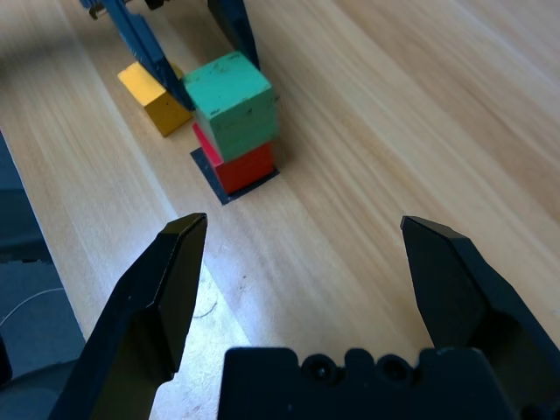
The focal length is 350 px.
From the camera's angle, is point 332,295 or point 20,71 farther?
point 20,71

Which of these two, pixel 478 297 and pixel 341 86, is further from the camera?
pixel 341 86

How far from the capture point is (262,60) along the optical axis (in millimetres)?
301

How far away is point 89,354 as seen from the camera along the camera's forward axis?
0.068 m

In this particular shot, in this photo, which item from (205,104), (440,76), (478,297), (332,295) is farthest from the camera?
(440,76)

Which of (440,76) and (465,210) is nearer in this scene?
(465,210)

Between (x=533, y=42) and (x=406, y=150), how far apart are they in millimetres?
154

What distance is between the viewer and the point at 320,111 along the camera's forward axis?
27.7cm

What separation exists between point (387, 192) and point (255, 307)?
12.1 cm

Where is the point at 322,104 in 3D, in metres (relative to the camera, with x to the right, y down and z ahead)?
(0.038, -0.084, 0.279)

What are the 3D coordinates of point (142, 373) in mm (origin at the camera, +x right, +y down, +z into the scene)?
(-30, 38, 79)

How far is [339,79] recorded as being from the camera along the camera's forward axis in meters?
0.288

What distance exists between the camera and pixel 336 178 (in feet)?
0.833

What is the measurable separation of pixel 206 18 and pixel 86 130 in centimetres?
15.1

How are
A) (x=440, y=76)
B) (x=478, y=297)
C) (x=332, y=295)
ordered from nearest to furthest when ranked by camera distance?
(x=478, y=297) < (x=332, y=295) < (x=440, y=76)

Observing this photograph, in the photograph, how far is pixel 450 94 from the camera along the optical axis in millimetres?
274

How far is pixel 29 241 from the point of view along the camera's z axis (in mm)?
393

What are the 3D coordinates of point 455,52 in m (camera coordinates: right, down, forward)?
(0.152, -0.131, 0.289)

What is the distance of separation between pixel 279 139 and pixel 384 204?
0.304ft

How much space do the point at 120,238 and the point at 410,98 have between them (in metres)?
0.246

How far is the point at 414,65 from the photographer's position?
28.8cm

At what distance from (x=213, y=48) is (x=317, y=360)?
30.6 cm

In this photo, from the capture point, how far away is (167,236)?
4.04 inches
